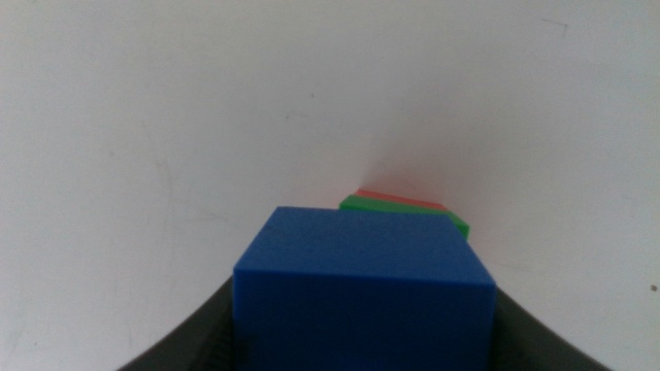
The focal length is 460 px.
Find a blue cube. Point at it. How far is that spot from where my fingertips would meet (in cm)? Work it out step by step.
Where the fingertips would meet: pixel (352, 313), depth ≈ 11.9 cm
Blue cube: pixel (365, 283), depth ≈ 9.5 cm
Forward = object depth - fingertip depth = 9.5 - 11.9 = -2.4 cm
Right of the fingertips ≈ 0.1 cm
Down from the fingertips ≈ -1.3 cm
Total distance = sqrt(forward^2 + right^2 + down^2) = sqrt((-2.4)^2 + 0.1^2 + (-1.3)^2) = 2.7 cm
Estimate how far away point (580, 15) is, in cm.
26.1
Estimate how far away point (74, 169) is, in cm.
29.4
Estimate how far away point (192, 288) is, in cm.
28.9
